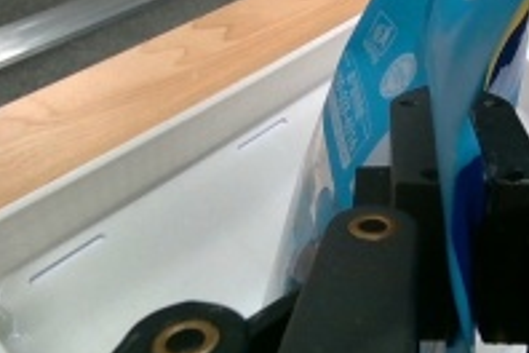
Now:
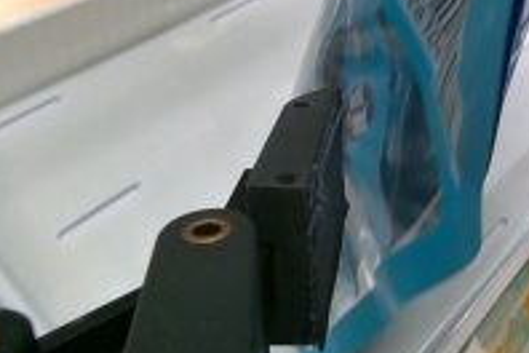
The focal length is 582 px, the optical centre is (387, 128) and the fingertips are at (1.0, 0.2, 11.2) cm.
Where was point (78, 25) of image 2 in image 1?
[123, 168]
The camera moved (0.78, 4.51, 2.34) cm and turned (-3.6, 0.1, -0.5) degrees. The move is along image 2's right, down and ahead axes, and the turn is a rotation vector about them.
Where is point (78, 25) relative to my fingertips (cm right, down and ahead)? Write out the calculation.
Match in image 1: (123, 168)
Lens distortion: small
Corrected for the turn = (123, 168) rotated by (3.6, -0.1, 0.5) degrees = (122, 129)
Disparity in y = 129 - 25 = 104 px
Pixels from centre = 129 - 128 = 1 px
Depth = (focal length · move down - pixels from centre · move ahead) / disparity = (582 · 4.51 - 1 · 2.34) / 104 = (2624.82 - 2.34) / 104 = 2622.48 / 104 = 25.2 cm
Right of the camera = (x - centre x) · depth / focal length = (78 - 387) · 25.2 / 582 = -13.4 cm
Down from the camera = (y - centre y) · depth / focal length = (25 - 128) · 25.2 / 582 = -4.5 cm
From the fingertips = (right, down, depth) - fingertips = (-13.4, -4.5, 25.2) - (1.0, 0.2, 11.2) = (-14.4, -4.7, 14.0) cm
Would closing now pinch that exact spot? no
